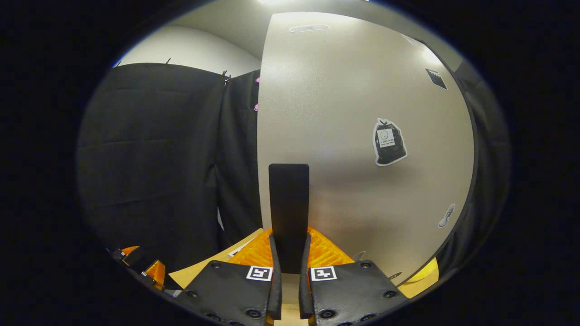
Estimate depth: the cabinet door near 363,136. Report lengths in cm. Number only.
15.0
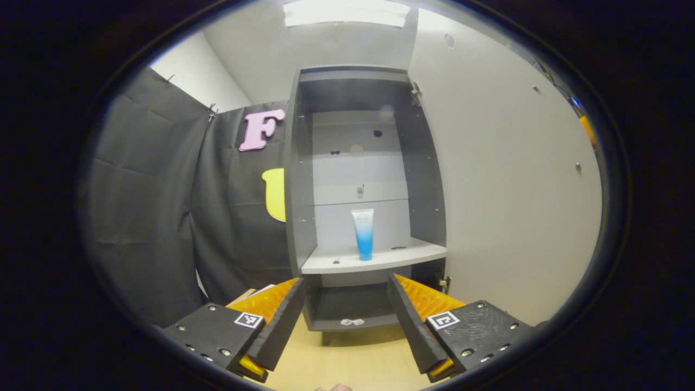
Estimate depth: the blue-and-white tube near 363,233. Report lengths in cm. Number only.
40.4
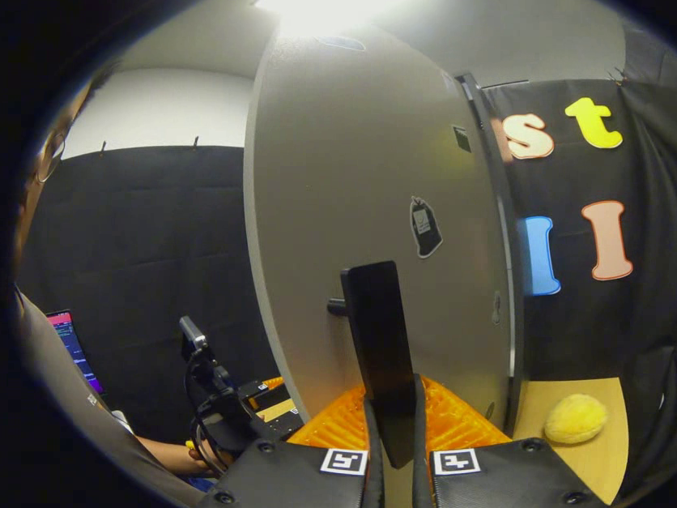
Estimate depth: the grey cabinet door near 332,198. Report lengths in cm. Number only.
14.1
